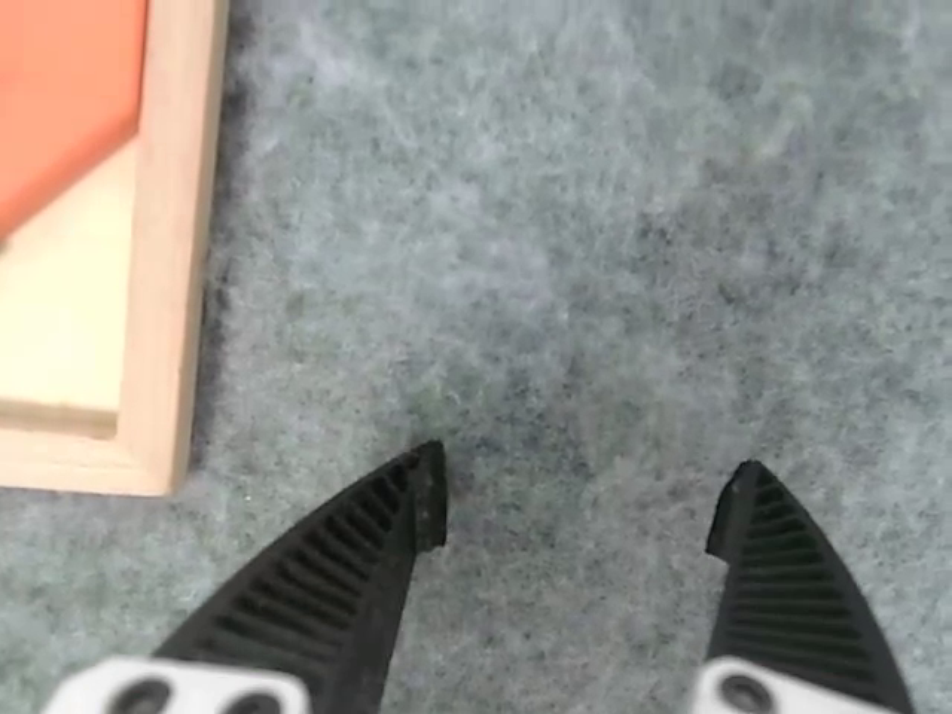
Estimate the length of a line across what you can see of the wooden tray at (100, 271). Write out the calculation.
Real span: about 3.0 cm
Opposite edges: (13, 233), (204, 250)
Span in the image = sqrt((204 - 13)^2 + (250 - 233)^2) = 192 px
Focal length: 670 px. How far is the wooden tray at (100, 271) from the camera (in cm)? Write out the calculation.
Distance = focal length * real span / span in the image = 670 * 3.0 / 192 = 10.5 cm
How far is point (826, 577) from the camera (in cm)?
9.4
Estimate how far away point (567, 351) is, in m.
0.124
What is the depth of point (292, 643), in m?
0.082
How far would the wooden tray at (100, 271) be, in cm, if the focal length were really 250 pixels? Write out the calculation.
Distance = focal length * real span / span in the image = 250 * 3.0 / 192 = 3.9 cm
